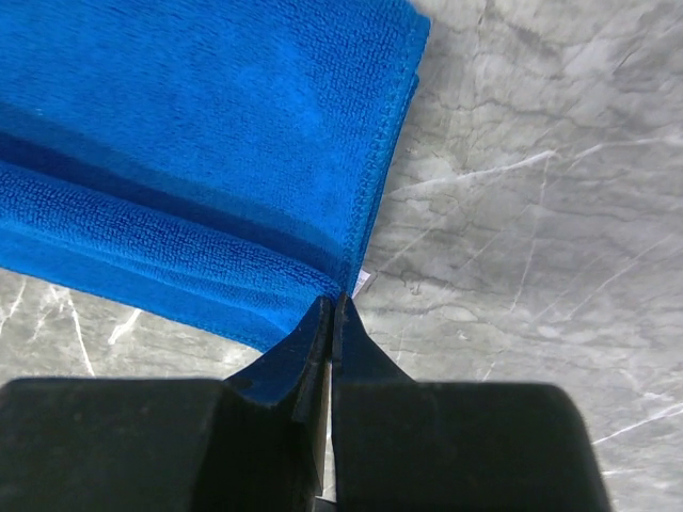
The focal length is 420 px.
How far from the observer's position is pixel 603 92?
126 mm

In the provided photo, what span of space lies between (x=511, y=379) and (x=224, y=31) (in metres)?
0.187

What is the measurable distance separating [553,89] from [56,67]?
16.4 centimetres

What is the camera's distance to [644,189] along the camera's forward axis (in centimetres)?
14.1

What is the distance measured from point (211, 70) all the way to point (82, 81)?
0.048 m

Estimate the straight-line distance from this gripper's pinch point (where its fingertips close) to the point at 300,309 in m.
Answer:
0.019

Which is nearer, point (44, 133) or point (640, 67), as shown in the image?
point (640, 67)

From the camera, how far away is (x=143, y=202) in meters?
0.165

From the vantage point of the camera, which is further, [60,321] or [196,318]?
[60,321]

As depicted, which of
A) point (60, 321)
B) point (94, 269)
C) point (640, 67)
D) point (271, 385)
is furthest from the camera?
point (60, 321)

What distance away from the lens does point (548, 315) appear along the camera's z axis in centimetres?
17.5

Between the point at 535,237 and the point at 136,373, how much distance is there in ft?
0.710

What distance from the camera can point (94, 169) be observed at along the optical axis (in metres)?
0.161

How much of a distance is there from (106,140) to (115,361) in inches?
5.15

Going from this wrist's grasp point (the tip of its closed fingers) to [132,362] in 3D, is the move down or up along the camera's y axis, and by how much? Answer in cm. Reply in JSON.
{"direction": "down", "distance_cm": 4.0}

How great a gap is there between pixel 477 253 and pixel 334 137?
7.0cm

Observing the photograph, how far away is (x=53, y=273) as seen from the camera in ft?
0.611

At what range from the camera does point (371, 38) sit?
123 mm

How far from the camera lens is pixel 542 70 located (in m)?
0.124

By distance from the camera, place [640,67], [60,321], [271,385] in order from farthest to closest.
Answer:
1. [60,321]
2. [640,67]
3. [271,385]

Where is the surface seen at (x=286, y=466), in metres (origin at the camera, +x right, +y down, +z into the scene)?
(-0.009, 0.030, 0.059)

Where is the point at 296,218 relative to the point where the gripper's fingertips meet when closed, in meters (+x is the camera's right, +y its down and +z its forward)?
(-0.015, -0.032, 0.011)

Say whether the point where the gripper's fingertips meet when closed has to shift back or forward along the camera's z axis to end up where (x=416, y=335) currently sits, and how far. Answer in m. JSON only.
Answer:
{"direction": "forward", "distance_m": 0.041}

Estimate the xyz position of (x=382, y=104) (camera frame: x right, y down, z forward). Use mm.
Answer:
(10, -48, 133)

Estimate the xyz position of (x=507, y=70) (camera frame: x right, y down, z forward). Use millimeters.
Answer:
(48, -55, 125)

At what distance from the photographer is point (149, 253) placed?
0.158 m

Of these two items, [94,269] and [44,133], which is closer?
[44,133]
